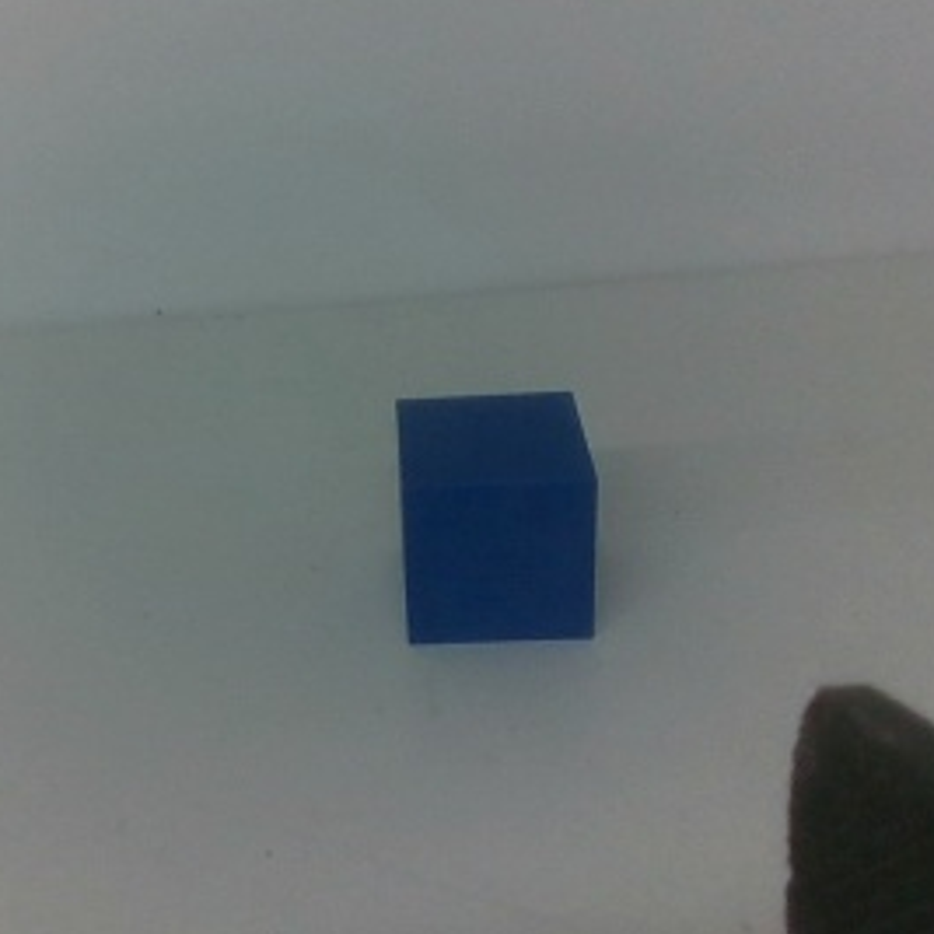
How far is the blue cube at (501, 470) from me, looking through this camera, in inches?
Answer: about 15.9in
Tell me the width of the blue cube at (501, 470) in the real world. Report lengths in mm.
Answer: about 48mm
